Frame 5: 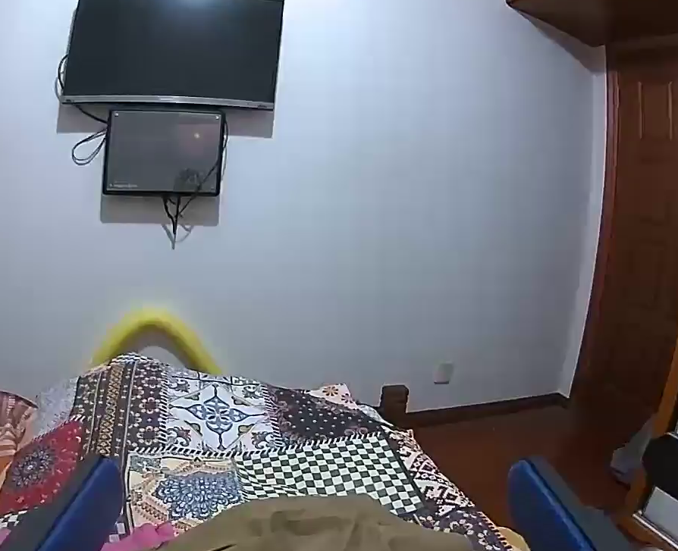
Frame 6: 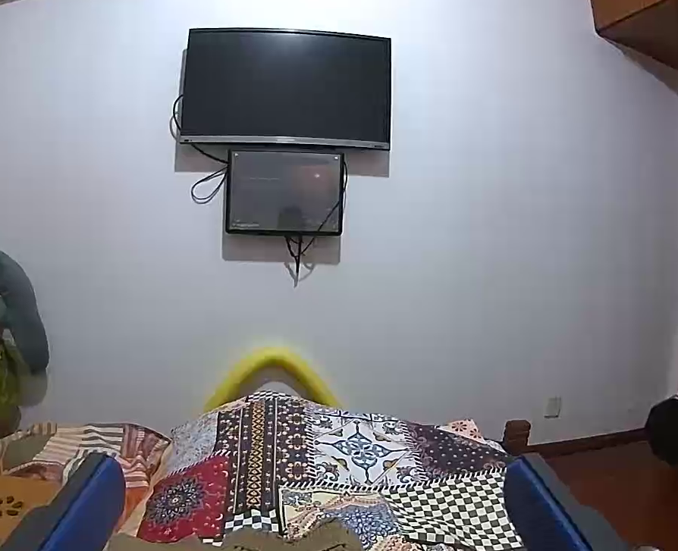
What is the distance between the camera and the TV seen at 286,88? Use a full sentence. The TV seen at 286,88 appears at a camera distance of 5.1 ft.
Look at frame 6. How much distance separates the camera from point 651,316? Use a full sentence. Looking through the camera, point 651,316 is about 6.7 ft away.
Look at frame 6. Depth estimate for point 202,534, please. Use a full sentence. The range from the camera to point 202,534 is 2.0 ft.
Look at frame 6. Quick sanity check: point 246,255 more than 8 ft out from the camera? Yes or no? no
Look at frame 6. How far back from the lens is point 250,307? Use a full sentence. The scene depth at point 250,307 is 5.4 ft.
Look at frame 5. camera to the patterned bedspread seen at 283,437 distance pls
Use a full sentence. The scene depth at the patterned bedspread seen at 283,437 is 2.6 ft.
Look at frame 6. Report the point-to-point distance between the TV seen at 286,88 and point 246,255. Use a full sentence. Measured in 3D, the distance from the TV seen at 286,88 to point 246,255 is 2.0 ft.
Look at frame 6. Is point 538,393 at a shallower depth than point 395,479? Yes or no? no
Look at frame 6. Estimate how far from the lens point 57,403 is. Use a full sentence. The z-distance from the camera to point 57,403 is 5.0 ft.
